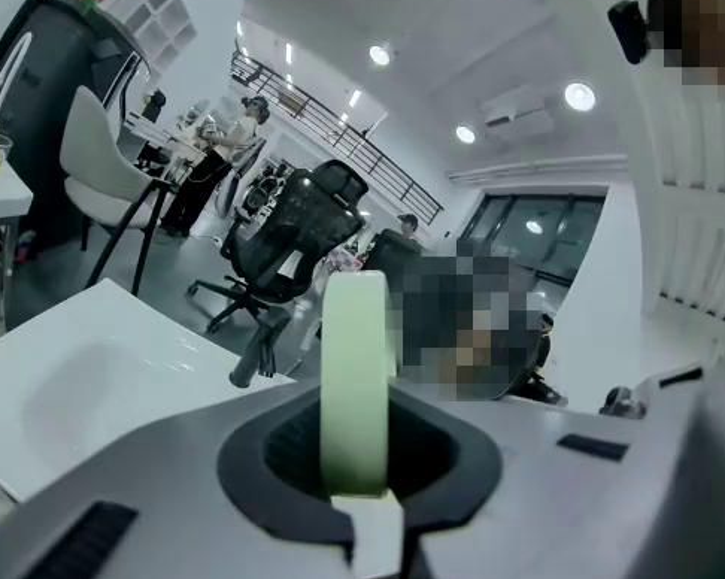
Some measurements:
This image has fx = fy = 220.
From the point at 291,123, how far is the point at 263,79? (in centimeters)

The distance is about 159.9 cm.

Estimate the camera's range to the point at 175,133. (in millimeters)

About 2247 mm from the camera.

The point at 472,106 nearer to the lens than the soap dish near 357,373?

no

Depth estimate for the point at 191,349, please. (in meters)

I'd estimate 0.382 m.

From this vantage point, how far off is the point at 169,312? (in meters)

0.986 m.

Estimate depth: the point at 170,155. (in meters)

2.270 m, roughly.

